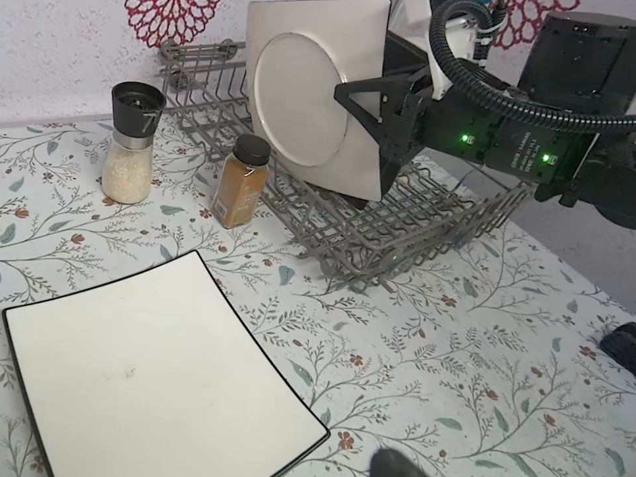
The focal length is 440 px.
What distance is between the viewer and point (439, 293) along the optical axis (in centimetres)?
63.9

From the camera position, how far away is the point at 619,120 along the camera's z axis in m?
0.40

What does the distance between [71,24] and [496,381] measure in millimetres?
674

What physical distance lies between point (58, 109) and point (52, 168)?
0.16 meters

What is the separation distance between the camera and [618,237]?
823 millimetres

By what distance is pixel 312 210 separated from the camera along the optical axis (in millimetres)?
656

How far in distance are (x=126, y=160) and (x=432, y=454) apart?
415 mm

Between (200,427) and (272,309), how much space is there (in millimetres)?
161

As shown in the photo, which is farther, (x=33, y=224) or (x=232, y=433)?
(x=33, y=224)

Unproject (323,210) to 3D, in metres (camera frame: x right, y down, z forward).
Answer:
(-0.001, -0.038, 0.665)

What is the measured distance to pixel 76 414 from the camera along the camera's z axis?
12.65 inches

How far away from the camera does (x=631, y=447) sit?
58.5 cm

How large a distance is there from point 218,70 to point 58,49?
28.9 centimetres

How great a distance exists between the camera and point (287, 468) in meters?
0.37

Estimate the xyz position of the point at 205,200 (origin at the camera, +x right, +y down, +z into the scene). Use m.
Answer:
(-0.152, -0.047, 0.582)

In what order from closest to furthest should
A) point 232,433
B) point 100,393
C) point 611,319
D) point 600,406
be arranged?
point 100,393 → point 232,433 → point 600,406 → point 611,319

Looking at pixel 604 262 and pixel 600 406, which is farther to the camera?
pixel 604 262

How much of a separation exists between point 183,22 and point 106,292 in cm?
47.1

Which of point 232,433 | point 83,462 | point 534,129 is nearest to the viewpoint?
point 83,462

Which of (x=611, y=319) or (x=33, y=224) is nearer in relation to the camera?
(x=33, y=224)

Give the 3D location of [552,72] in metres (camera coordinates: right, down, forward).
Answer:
(0.164, -0.119, 0.411)

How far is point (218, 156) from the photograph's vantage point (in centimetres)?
66.5

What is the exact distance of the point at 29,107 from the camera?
571mm
